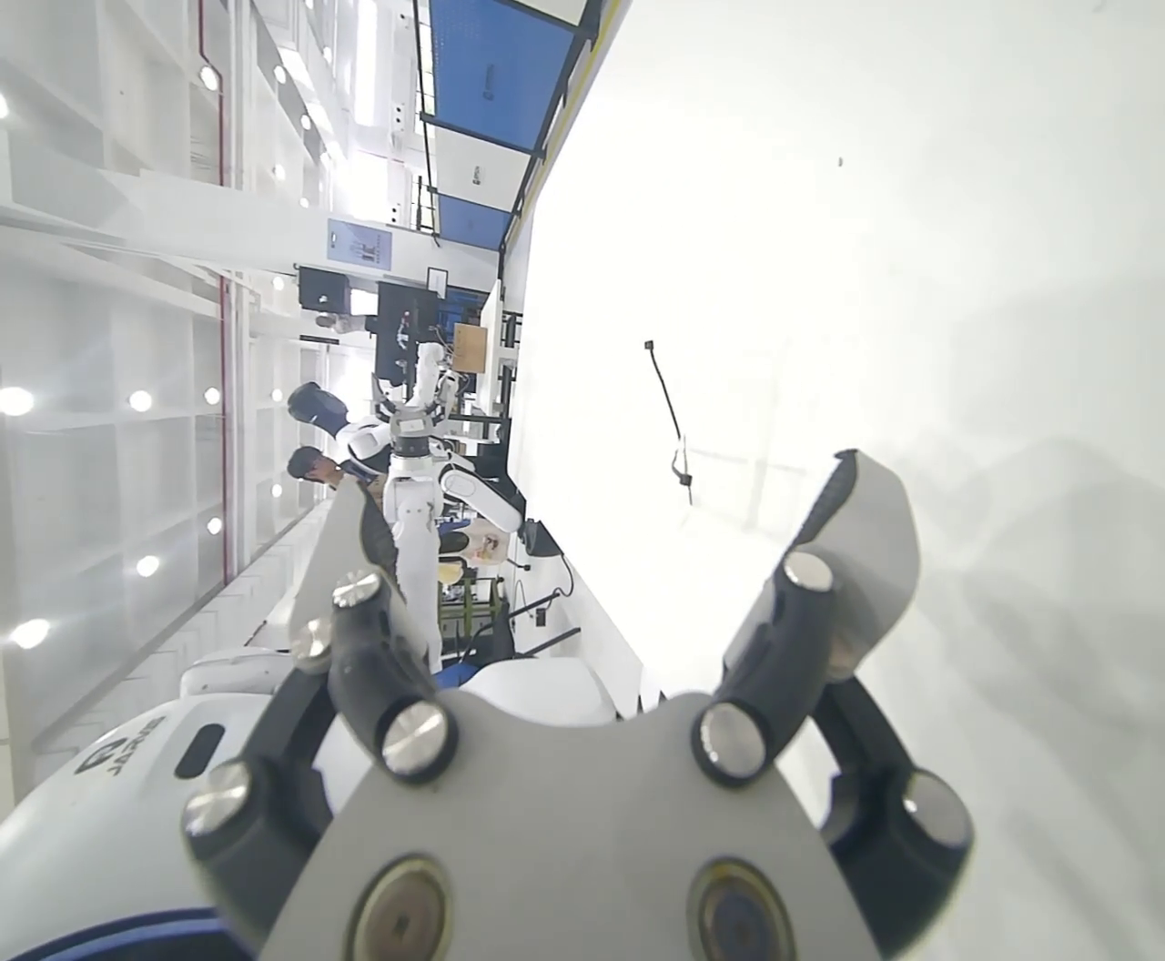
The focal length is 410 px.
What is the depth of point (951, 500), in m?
0.12
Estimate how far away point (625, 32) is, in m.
0.40
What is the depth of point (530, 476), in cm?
72.5
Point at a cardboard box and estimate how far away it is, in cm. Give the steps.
Position in the image: (467, 338)
Edge pixels: (468, 372), (471, 325)
Size in the image = sqrt((471 - 468)**2 + (372 - 325)**2) = 47 px
Physical size ~ 23.2 cm
Distance = focal length * physical size / size in the image = 410 * 23.2 / 47 = 202.4 cm
